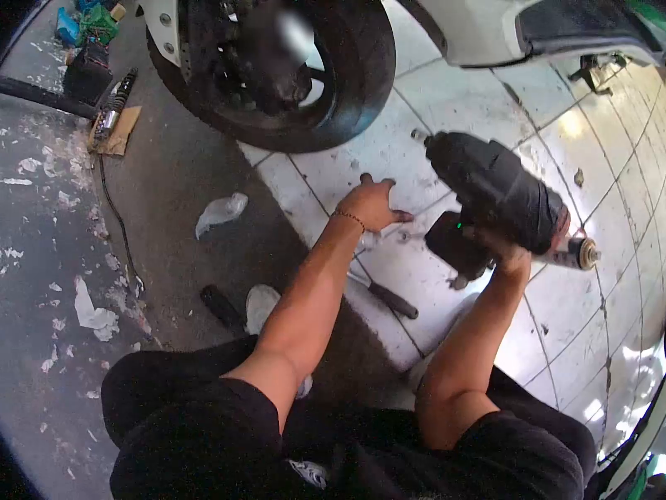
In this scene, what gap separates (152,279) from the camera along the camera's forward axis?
618 mm

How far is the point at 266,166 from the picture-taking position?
1.820 feet

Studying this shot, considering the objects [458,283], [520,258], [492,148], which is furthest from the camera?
[458,283]

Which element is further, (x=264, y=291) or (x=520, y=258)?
(x=264, y=291)

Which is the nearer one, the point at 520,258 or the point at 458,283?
the point at 520,258

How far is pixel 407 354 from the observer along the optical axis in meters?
0.547

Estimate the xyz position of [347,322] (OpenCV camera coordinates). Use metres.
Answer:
(0.032, 0.161, 0.554)

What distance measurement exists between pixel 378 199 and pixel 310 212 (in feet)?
0.669

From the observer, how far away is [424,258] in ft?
1.737

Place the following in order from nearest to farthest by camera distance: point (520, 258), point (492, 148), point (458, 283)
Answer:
point (492, 148) → point (520, 258) → point (458, 283)

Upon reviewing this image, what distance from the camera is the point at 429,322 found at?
0.536 meters

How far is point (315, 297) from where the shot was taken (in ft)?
1.062

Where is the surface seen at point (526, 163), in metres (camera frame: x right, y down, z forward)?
(0.491, -0.222, 0.489)

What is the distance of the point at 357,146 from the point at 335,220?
25.1cm

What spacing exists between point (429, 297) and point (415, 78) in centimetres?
52.7

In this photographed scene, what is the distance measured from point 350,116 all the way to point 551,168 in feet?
1.947

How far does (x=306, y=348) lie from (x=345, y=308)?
0.822ft

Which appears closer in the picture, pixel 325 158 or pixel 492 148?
pixel 492 148

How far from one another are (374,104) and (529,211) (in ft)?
0.808

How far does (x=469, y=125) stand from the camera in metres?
0.496

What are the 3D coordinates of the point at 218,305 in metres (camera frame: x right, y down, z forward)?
(-0.281, 0.136, 0.575)

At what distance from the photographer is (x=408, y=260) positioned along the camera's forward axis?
530mm

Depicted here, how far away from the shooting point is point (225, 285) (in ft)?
1.871
